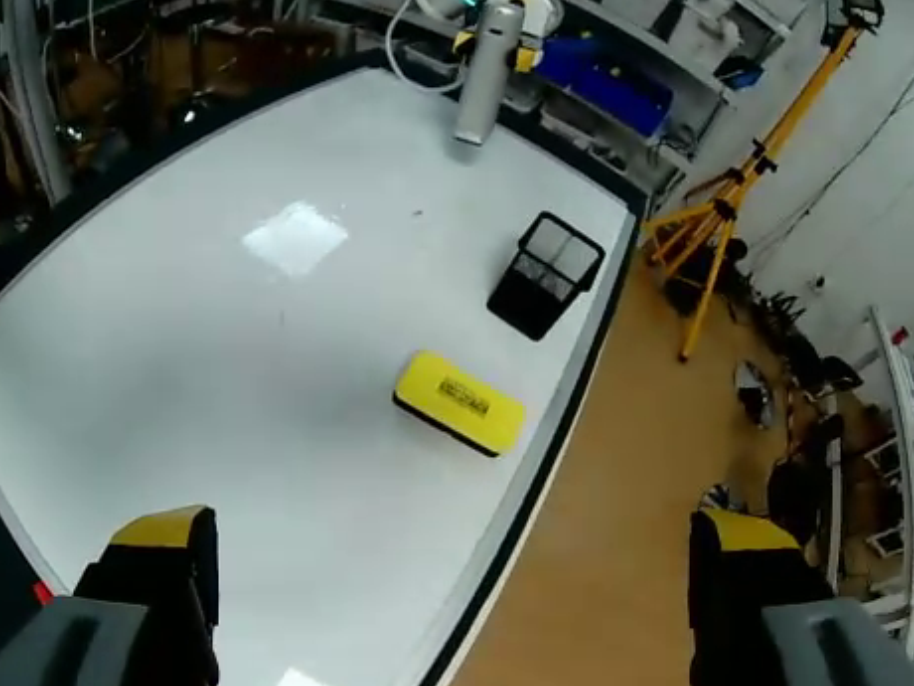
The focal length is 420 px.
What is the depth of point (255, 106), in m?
0.541
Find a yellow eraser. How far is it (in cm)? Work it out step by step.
Pixel: (457, 404)
Opposite edges: (404, 372), (517, 435)
Apparent size = sqrt((517 - 404)^2 + (435 - 372)^2) = 129 px
True size ≈ 11.1 cm
Depth = focal length * true size / apparent size = 420 * 11.1 / 129 = 36.1 cm
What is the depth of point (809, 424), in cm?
179.2
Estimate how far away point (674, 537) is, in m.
1.207
